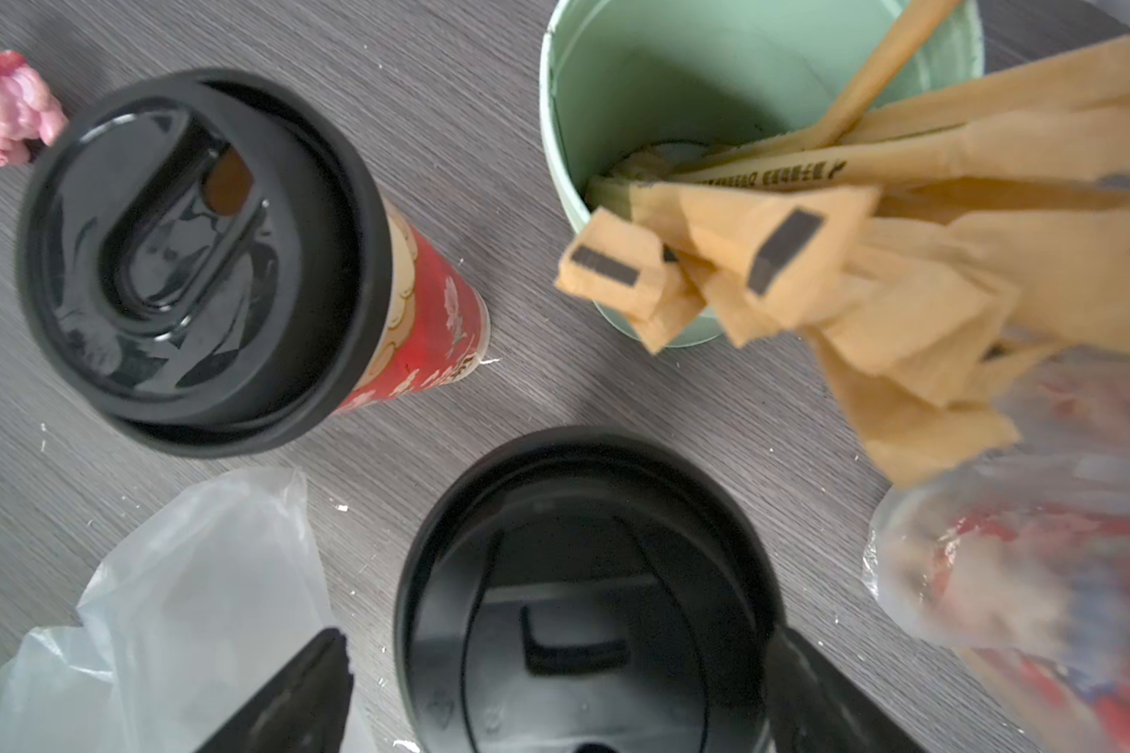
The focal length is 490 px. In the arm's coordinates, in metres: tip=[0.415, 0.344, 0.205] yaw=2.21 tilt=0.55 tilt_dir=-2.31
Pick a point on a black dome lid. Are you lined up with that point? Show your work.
Black dome lid: pixel (585, 614)
Going straight down, the gripper lands at: (569, 646)
Error right in the image ≈ 0.003 m
Error up in the image ≈ 0.006 m
Image right, in the arm's axes = (cos(yaw), sin(yaw)) = (cos(2.21), sin(2.21)) = (-0.597, 0.803)
Image up, in the arm's axes = (-sin(yaw), cos(yaw)) = (-0.803, -0.597)
Move = error right × image right + error up × image up = 0.003 × (-0.597, 0.803) + 0.006 × (-0.803, -0.597) = (-0.007, -0.001) m
Goal = tip + move = (0.415, 0.344) + (-0.007, -0.001) = (0.408, 0.343) m
Distance to move = √((-0.007)² + (-0.001)²) = 0.007 m
Lined up (within 0.02 m)? 0.007 < 0.02, so yes
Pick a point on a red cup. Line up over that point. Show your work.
Red cup: pixel (420, 324)
Going straight down, the gripper lands at: (569, 646)
Error right in the image ≈ -0.053 m
Error up in the image ≈ 0.068 m
Image right, in the arm's axes = (cos(yaw), sin(yaw)) = (cos(2.21), sin(2.21)) = (-0.597, 0.803)
Image up, in the arm's axes = (-sin(yaw), cos(yaw)) = (-0.803, -0.597)
Move = error right × image right + error up × image up = -0.053 × (-0.597, 0.803) + 0.068 × (-0.803, -0.597) = (-0.023, -0.083) m
Goal = tip + move = (0.415, 0.344) + (-0.023, -0.083) = (0.392, 0.261) m
Distance to move = √((-0.023)² + (-0.083)²) = 0.086 m
Lined up to begin with (within 0.02 m)? 0.086 ≥ 0.02, so no
